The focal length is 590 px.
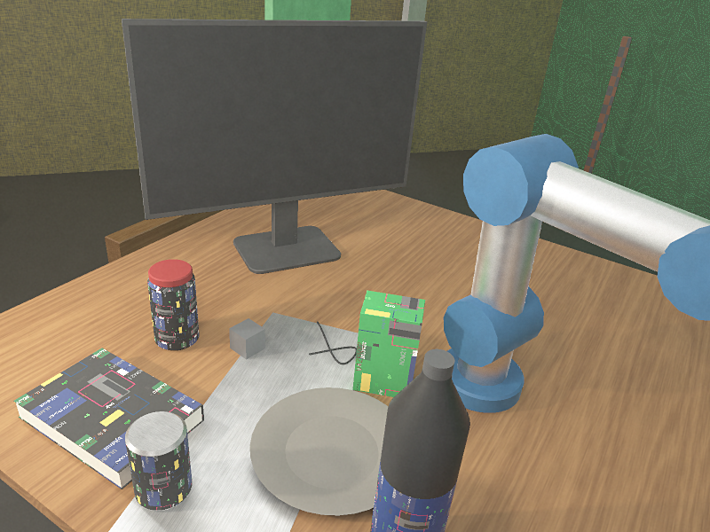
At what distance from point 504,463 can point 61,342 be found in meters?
0.772

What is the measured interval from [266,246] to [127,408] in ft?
1.875

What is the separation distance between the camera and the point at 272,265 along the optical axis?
1.291m

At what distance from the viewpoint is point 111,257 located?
2.320 meters

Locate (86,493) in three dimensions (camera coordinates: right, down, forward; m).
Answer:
(-0.355, 0.301, 0.775)

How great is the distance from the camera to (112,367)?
93.8 centimetres

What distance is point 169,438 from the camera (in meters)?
0.725

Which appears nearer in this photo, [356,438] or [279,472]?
[279,472]

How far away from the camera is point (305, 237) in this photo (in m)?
1.415

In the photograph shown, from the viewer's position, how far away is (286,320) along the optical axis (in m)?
1.136

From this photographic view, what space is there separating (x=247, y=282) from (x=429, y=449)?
2.427ft

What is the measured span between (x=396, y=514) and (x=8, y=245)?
2.506 metres

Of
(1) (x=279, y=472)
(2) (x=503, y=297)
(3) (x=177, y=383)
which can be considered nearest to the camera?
(1) (x=279, y=472)

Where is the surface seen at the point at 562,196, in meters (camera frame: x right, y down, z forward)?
(0.272, -0.092, 0.771)

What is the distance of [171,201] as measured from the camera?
1.187 metres

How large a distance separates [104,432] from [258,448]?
216 mm

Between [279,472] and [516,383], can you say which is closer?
[279,472]

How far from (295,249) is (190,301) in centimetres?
40.0

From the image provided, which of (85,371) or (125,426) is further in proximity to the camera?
(85,371)

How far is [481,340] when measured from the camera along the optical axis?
899mm

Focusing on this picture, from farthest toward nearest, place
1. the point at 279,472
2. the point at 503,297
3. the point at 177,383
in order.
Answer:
the point at 177,383
the point at 503,297
the point at 279,472

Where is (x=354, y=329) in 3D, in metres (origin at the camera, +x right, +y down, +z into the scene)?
(-0.001, 0.122, 1.129)

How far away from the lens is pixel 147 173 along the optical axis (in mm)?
1137
